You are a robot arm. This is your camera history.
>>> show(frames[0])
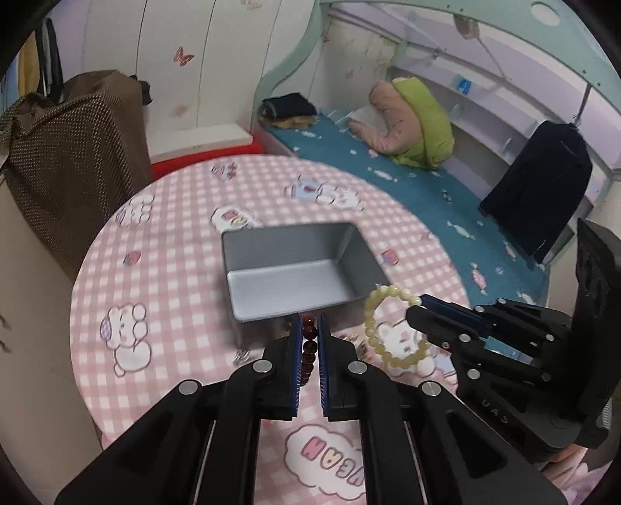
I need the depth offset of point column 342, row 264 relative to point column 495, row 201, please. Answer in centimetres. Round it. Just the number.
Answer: -83
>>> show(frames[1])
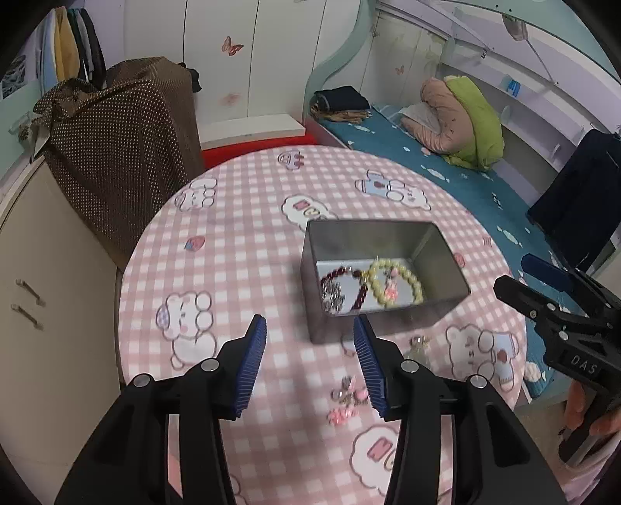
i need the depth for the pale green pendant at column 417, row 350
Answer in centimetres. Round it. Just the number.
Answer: 22
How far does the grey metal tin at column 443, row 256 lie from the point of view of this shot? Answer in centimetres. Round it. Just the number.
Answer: 23
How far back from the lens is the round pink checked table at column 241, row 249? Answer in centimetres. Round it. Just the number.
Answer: 27
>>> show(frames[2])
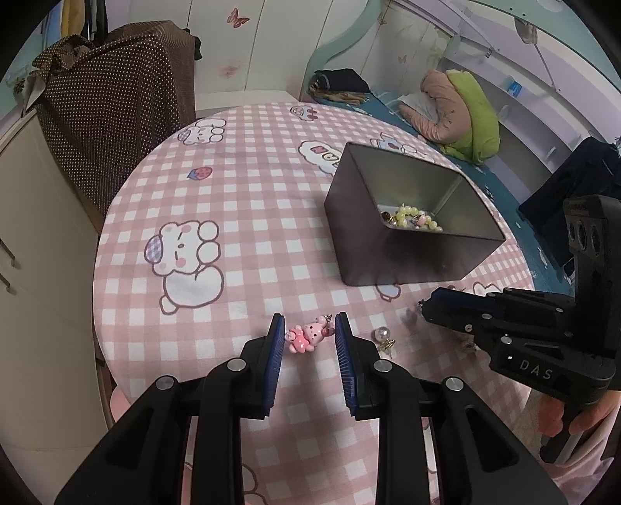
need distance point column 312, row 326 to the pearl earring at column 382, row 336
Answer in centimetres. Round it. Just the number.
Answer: 6
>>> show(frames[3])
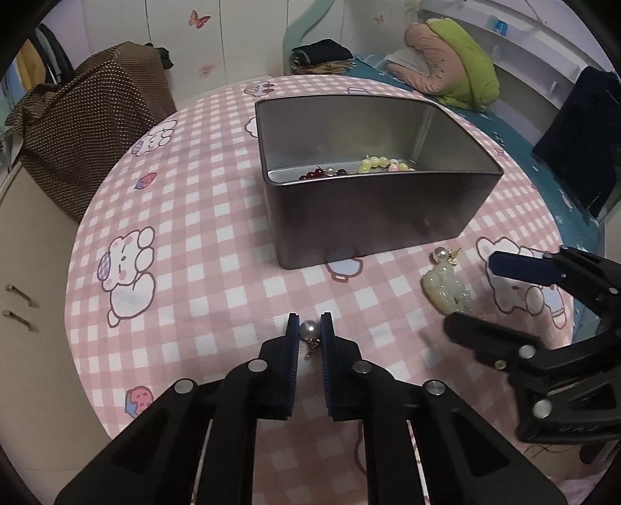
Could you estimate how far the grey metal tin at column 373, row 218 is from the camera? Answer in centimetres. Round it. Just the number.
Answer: 12
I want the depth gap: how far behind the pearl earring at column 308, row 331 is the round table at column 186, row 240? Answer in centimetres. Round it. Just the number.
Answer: 3
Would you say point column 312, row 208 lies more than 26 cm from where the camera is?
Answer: no
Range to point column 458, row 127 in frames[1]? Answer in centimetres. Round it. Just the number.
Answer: 106
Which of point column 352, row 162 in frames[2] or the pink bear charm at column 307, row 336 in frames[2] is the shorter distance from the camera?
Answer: pink bear charm at column 307, row 336 in frames[2]
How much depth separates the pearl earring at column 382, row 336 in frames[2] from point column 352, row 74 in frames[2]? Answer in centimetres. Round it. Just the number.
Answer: 100
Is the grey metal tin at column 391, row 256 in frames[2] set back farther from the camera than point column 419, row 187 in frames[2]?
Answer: no
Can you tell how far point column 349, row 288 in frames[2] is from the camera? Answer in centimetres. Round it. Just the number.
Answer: 18
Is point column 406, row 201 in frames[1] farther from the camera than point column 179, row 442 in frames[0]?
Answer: yes
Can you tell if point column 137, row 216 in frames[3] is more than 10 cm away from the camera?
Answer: yes
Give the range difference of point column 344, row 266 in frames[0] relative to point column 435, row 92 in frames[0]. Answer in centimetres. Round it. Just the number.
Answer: -102
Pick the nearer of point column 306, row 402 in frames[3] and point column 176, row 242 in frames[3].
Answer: point column 306, row 402 in frames[3]
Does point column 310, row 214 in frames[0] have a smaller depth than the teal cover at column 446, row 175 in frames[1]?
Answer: yes
